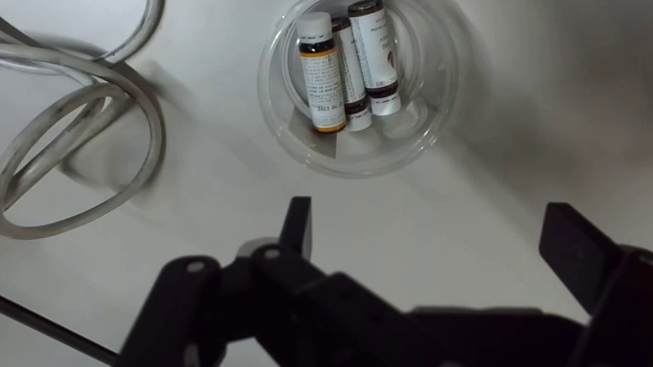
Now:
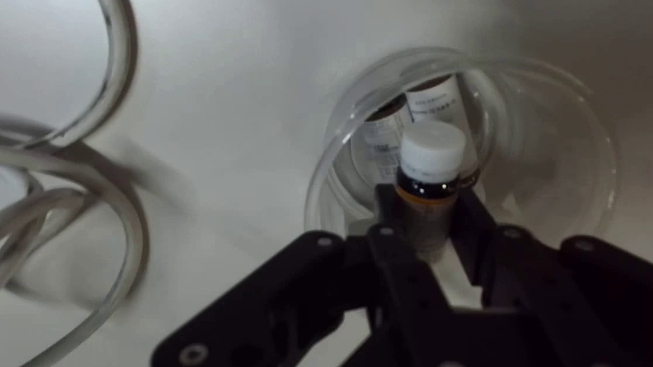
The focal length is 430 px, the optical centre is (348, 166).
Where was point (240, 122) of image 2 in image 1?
[231, 53]
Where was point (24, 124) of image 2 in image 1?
[89, 48]
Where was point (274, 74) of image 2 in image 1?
[256, 20]
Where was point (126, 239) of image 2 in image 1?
[150, 135]
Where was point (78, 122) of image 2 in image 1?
[124, 46]
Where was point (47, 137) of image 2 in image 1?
[103, 56]
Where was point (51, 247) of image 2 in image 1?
[97, 140]
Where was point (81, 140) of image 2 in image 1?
[125, 60]
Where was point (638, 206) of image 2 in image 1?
[522, 134]
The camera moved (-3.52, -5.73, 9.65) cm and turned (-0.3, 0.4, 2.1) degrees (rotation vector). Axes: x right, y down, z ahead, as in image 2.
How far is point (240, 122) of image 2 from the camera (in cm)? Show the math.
In image 1: (231, 53)
Lens distortion: small
Corrected for the turn = (231, 53) rotated by (0.3, -0.4, -2.1) degrees = (223, 55)
Parallax in y = 55 - 122 = -67 px
Pixels from centre = 55 - 166 = -111 px
Depth = (focal length * move down - pixels from centre * move ahead) / parallax = (430 * (-5.73) - (-111) * 9.65) / (-67) = (-2463.9 - (-1071.15)) / (-67) = -1392.75 / (-67) = 20.8 cm
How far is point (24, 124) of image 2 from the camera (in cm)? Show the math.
In image 1: (89, 48)
Lens distortion: small
Corrected for the turn = (89, 48) rotated by (0.3, -0.4, -2.1) degrees = (80, 55)
Parallax in y = 55 - 124 = -69 px
Pixels from centre = 55 - 166 = -111 px
Depth = (focal length * move down - pixels from centre * move ahead) / parallax = (430 * (-5.73) - (-111) * 9.65) / (-69) = (-2463.9 - (-1071.15)) / (-69) = -1392.75 / (-69) = 20.2 cm
